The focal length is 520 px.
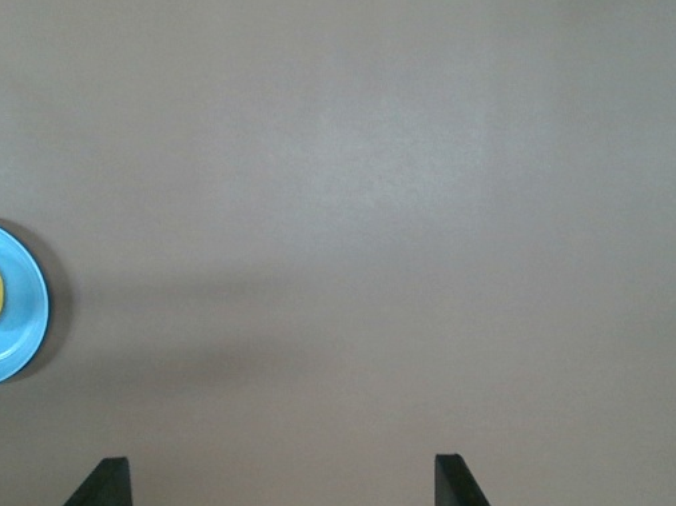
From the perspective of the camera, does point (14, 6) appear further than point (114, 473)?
Yes

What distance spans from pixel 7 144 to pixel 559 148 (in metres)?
0.64

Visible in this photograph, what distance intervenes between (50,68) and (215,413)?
1.448 ft

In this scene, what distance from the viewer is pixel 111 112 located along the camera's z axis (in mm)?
582

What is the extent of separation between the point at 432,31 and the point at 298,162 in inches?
8.36

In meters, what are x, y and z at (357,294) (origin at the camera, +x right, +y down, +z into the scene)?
(0.023, 0.050, 0.618)

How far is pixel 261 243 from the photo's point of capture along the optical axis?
0.61 m

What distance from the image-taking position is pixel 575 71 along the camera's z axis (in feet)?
2.02

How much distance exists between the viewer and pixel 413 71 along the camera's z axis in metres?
0.60

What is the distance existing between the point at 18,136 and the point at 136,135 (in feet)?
0.44

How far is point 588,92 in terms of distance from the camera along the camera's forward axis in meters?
0.62

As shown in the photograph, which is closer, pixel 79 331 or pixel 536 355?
pixel 79 331

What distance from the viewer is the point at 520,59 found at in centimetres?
61.0

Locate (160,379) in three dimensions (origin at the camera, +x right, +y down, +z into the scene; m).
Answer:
(-0.214, 0.154, 0.610)

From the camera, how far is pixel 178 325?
60.6cm

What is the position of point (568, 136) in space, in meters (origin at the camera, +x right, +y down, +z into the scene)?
(0.271, -0.136, 0.621)

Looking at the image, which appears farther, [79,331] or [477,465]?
[477,465]

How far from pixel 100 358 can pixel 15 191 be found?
0.712 feet

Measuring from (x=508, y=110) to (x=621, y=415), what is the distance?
1.338 ft

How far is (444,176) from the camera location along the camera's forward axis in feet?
2.02

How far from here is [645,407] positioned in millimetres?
656
